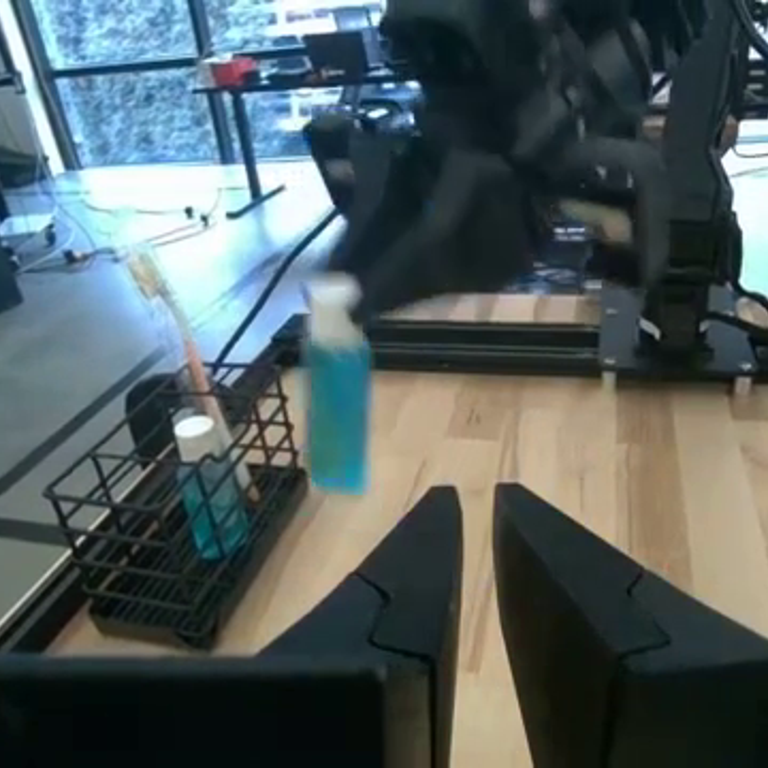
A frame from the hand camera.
length (the blue bottle @ (338, 400)) = 9.3 centimetres
the blue bottle @ (338, 400) breadth = 2.4 centimetres
the blue bottle @ (338, 400) depth value = 28.1 centimetres
